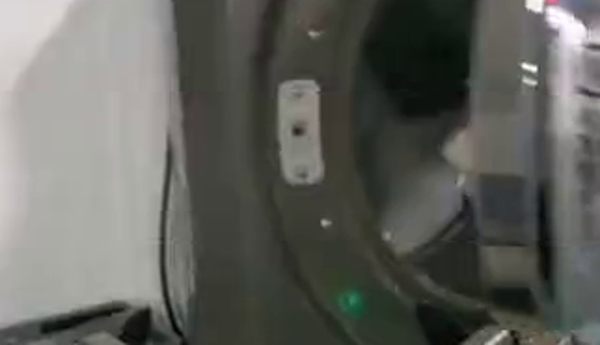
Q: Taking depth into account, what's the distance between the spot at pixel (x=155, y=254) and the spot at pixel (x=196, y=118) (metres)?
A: 0.817 meters
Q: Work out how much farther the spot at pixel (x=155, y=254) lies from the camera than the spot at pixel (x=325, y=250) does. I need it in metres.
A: 0.723 meters
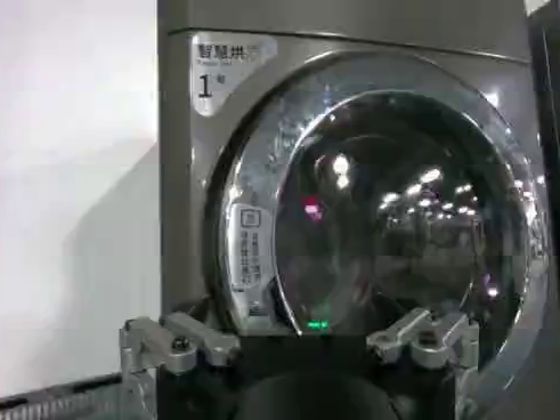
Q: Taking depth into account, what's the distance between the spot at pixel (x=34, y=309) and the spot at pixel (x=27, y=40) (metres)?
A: 0.831 meters
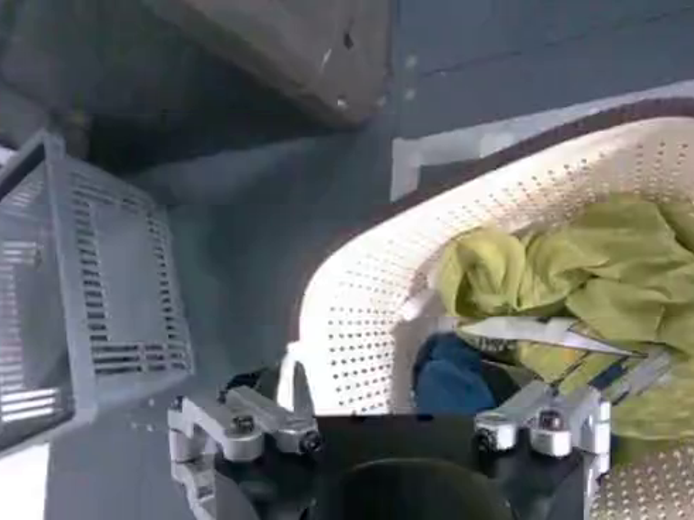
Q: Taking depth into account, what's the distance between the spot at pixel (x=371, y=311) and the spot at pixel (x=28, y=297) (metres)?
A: 0.702 meters
